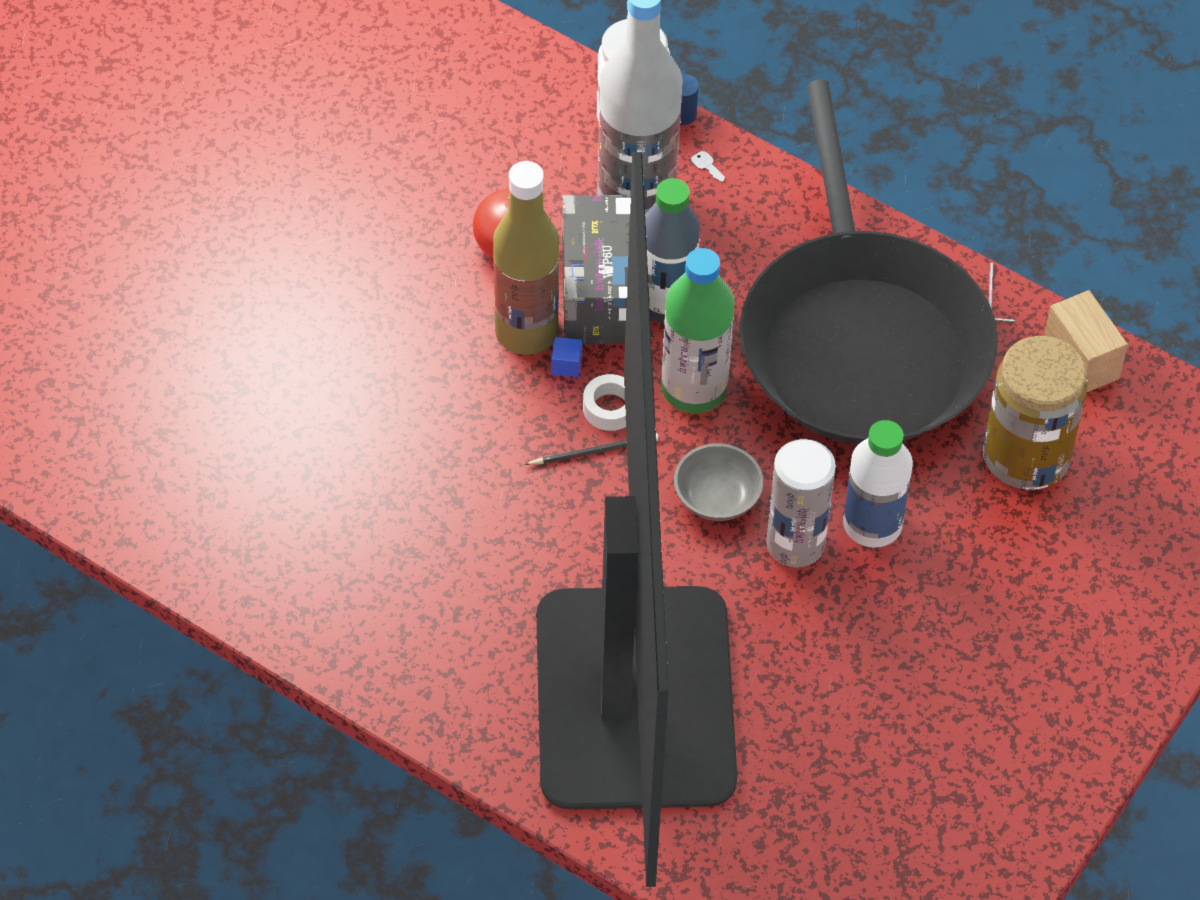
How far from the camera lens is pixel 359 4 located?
3443 millimetres

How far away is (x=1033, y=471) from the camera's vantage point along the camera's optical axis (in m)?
3.093

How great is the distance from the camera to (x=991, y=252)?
14.090 feet

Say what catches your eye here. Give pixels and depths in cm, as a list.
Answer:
- box (595, 267): 316.9 cm
- pan (865, 321): 322.4 cm

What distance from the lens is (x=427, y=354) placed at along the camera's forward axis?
3.200 m

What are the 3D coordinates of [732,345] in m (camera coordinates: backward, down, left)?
(-3.211, -0.098, -0.125)

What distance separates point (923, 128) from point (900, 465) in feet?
4.848

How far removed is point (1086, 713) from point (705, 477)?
0.410 m

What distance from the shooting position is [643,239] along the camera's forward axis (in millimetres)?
2716

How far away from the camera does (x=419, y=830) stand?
3821mm

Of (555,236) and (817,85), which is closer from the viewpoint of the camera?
(555,236)

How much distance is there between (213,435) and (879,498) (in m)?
0.618

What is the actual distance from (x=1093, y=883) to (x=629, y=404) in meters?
1.156

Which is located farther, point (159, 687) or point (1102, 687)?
point (159, 687)

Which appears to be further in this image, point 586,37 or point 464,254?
point 586,37

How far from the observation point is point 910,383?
3185 mm

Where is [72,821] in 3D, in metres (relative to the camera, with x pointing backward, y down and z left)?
(-3.820, 0.416, 0.590)

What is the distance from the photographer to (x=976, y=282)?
3.258 metres
